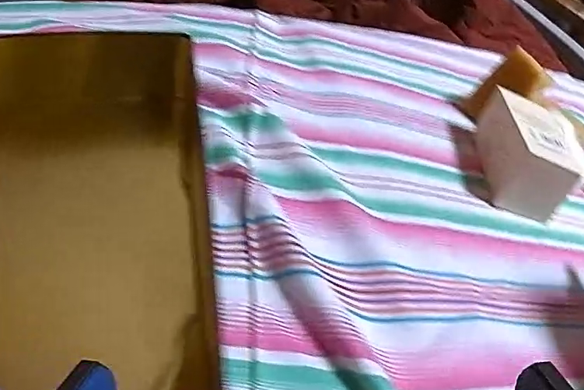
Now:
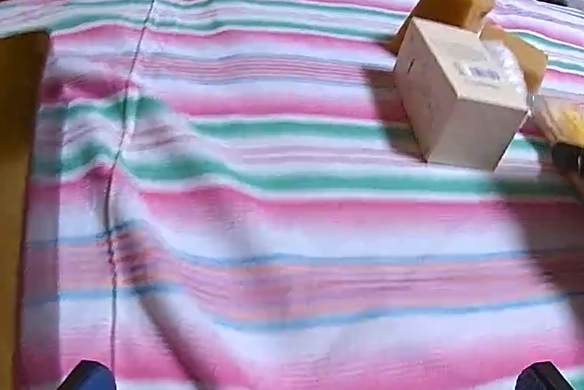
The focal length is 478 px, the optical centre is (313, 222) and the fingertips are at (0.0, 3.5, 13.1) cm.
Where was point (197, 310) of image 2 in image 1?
[332, 297]
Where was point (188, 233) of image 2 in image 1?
[314, 236]
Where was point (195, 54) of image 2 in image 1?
[297, 85]
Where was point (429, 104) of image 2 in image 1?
[503, 159]
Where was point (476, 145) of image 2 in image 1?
[538, 199]
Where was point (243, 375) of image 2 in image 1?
[372, 354]
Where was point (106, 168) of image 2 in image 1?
[241, 168]
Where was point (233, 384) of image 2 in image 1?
[366, 360]
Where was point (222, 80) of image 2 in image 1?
[325, 112]
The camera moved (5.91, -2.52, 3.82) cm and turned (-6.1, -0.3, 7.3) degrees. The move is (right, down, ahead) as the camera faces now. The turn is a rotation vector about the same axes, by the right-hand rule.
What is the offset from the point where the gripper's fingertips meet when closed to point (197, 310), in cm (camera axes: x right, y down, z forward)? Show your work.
In image 1: (332, 297)
Lens distortion: small
With the camera's turn undone = (332, 297) rotated by (6.1, 0.3, -7.3) degrees = (340, 243)
Disparity in x = 340 − 197 = 143 px
Pixels from centre = 340 − 313 = 27 px
Depth = (focal length × move right − pixels from centre × move ahead) / disparity = (478 × 5.91 − 27 × 3.82) / 143 = (2824.98 − 103.14) / 143 = 2721.84 / 143 = 19.0 cm
Right of the camera ≈ -4.8 cm
Down from the camera ≈ 3.6 cm
From the fingertips = (right, down, depth) − fingertips = (-4.8, 3.6, 19.0) − (0.0, 3.5, 13.1) = (-4.8, 0.1, 5.9) cm
If I closed now, would that point be between the fingertips? no
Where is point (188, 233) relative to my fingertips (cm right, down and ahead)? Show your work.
In image 1: (314, 236)
Lens distortion: small
With the camera's turn undone = (314, 236) rotated by (6.1, 0.3, -7.3) degrees = (315, 185)
Disparity in x = 315 − 188 = 127 px
Pixels from centre = 315 − 313 = 2 px
Depth = (focal length × move right − pixels from centre × move ahead) / disparity = (478 × 5.91 − 2 × 3.82) / 127 = (2824.98 − 7.64) / 127 = 2817.34 / 127 = 22.2 cm
Right of the camera = (x − centre x) × depth / focal length = (188 − 313) × 22.2 / 478 = -5.8 cm
Down from the camera = (y − centre y) × depth / focal length = (233 − 222) × 22.2 / 478 = 0.5 cm
From the fingertips = (right, down, depth) − fingertips = (-5.8, 0.5, 22.2) − (0.0, 3.5, 13.1) = (-5.8, -3.0, 9.1) cm
If I closed now, would that point be between the fingertips? no
